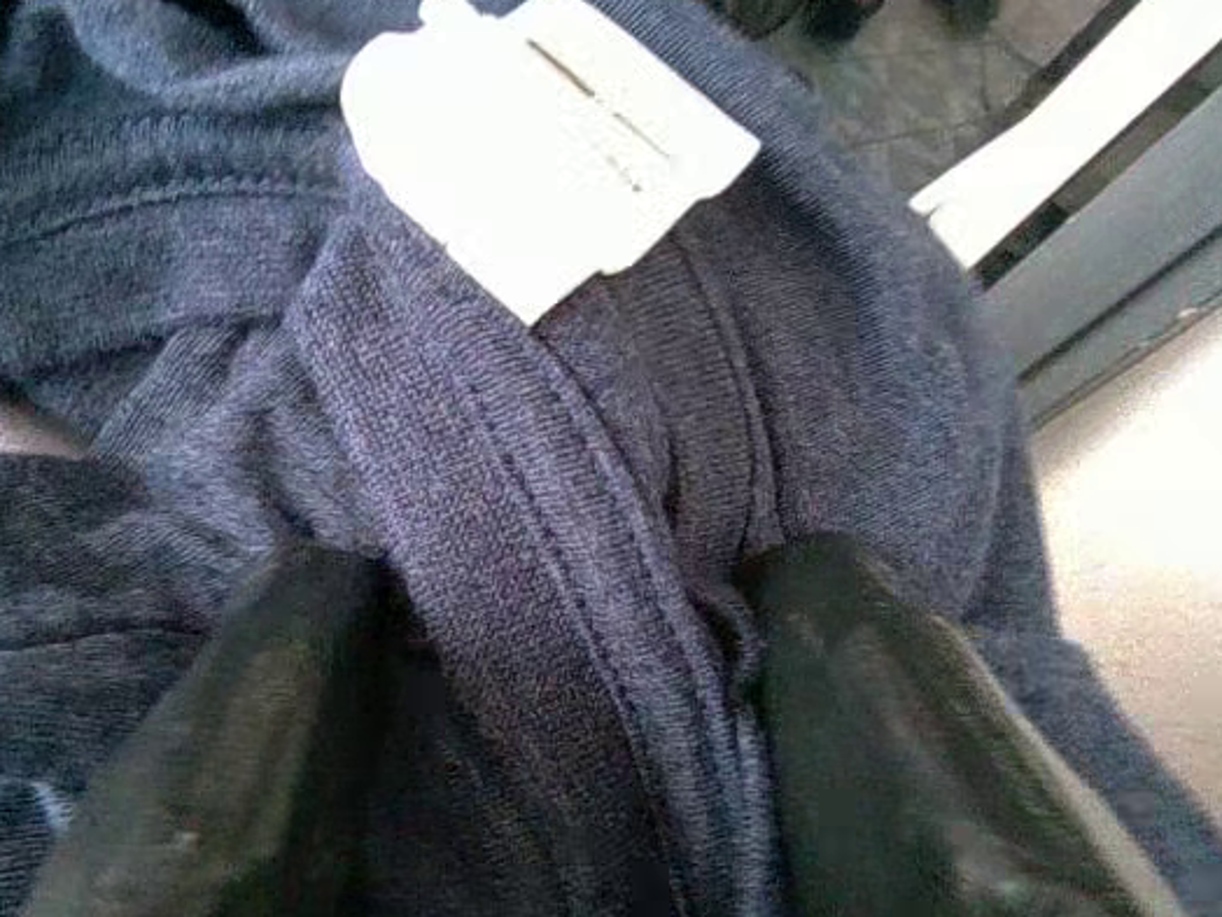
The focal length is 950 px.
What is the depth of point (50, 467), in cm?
9.1
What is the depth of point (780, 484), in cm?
9.7
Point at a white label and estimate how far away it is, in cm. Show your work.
Location: (542, 145)
Endpoints: (419, 25), (654, 246)
Span in the image = √((654 - 419)² + (246 - 25)²) = 323 px
Real span ≈ 3.1 cm
Depth = focal length · real span / span in the image = 950 · 3.1 / 323 = 9.1 cm
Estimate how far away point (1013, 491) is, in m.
0.114
